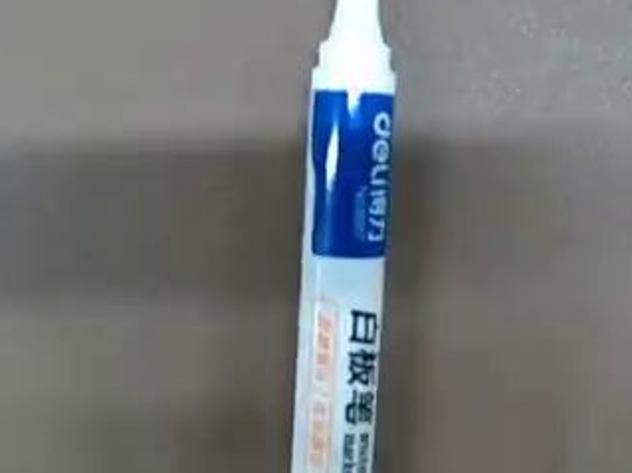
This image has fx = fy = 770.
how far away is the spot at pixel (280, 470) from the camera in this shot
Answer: Around 15.0 cm.
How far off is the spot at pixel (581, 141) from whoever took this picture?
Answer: Around 13.6 cm.
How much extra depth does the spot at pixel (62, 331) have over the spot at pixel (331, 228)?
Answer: Around 2.2 cm.
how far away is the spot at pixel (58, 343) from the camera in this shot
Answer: Around 15.4 cm.
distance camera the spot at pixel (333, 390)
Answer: Around 13.6 cm.
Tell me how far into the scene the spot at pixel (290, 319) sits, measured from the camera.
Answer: Around 14.7 cm.
